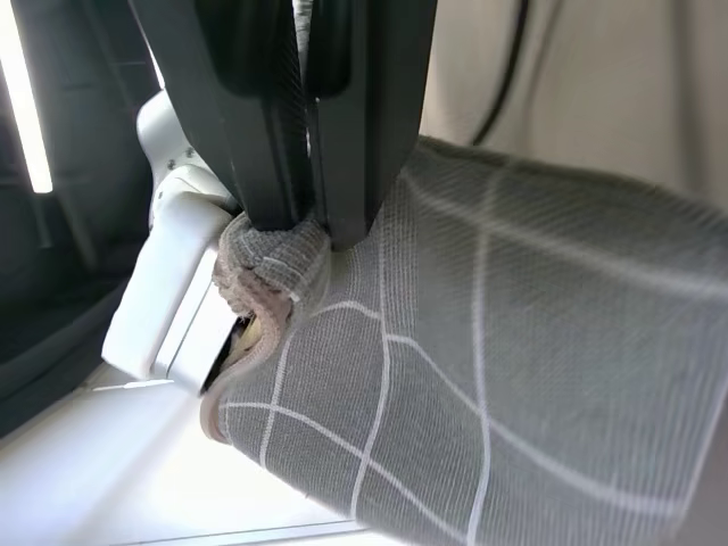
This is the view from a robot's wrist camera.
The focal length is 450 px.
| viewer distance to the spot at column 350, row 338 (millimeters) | 114 |
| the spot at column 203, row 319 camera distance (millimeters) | 109 |
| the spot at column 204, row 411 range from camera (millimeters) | 130 |
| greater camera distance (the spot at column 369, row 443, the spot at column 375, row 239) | spot at column 369, row 443 |
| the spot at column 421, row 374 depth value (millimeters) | 109 |
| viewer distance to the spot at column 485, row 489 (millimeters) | 97 |
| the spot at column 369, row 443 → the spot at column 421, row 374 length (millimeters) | 25 |
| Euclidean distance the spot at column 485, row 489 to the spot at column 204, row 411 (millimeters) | 81 |
